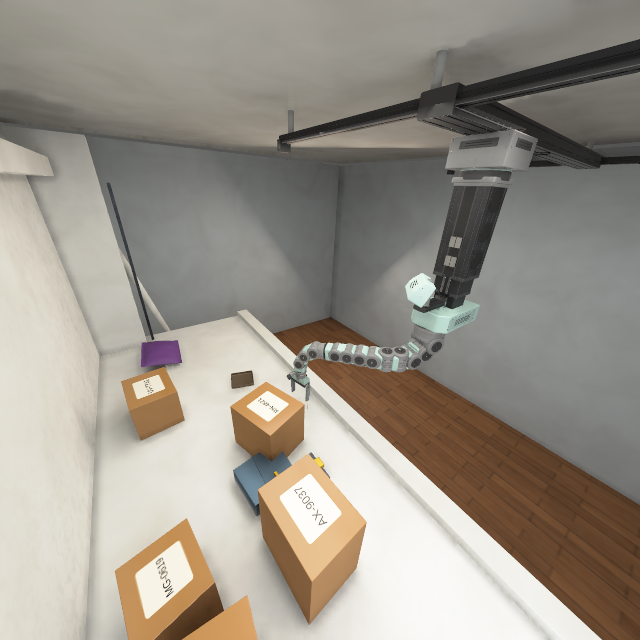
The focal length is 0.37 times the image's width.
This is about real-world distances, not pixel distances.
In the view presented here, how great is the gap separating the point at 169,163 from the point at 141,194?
1.385 feet

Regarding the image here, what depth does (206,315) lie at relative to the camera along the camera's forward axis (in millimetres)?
3445

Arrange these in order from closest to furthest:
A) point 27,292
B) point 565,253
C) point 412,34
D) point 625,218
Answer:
point 412,34
point 27,292
point 625,218
point 565,253

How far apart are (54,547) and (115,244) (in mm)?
1739

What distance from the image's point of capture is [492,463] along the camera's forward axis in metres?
2.302

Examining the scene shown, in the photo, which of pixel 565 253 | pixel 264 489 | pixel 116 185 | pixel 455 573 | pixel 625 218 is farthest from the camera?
pixel 116 185

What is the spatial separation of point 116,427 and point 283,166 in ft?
10.571

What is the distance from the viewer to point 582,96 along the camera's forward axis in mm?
1009

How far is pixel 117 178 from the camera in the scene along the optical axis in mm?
2436

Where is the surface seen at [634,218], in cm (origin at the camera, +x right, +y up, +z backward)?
(210.8, 68.0, -173.1)

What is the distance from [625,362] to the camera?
6.293 ft

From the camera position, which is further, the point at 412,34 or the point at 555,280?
the point at 555,280

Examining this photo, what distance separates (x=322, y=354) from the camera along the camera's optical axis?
1385 millimetres

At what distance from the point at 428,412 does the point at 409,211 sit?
2304 millimetres

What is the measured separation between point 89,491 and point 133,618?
2.193 feet

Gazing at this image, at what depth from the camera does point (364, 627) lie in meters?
0.816

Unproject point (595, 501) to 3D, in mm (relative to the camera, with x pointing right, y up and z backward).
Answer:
(2181, -1437, -2045)

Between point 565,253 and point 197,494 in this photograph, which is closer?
point 197,494

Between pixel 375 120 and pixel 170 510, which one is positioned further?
pixel 170 510

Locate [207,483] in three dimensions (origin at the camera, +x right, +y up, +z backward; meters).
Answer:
(-0.519, -0.754, -1.191)

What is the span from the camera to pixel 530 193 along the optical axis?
6.993ft

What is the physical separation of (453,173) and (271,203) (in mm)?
2120

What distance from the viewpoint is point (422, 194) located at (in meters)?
2.875
